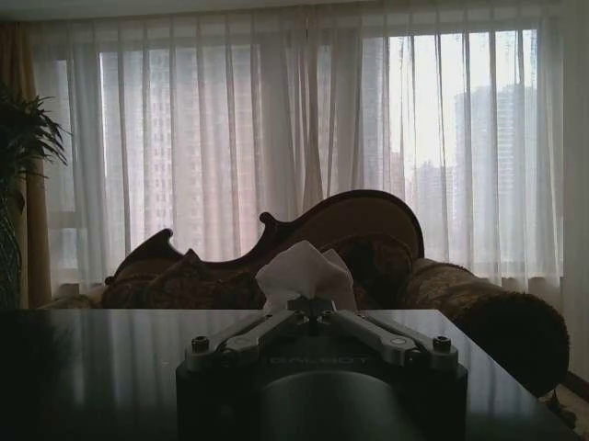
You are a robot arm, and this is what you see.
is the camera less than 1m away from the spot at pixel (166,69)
nope

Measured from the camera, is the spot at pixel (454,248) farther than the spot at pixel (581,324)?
yep

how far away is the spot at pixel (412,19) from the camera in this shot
2.36m

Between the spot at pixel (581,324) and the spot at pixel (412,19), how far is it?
2.05m

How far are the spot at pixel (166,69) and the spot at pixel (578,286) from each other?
2.77m

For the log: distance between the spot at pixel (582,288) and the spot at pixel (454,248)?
0.72m

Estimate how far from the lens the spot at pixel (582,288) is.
1.75m

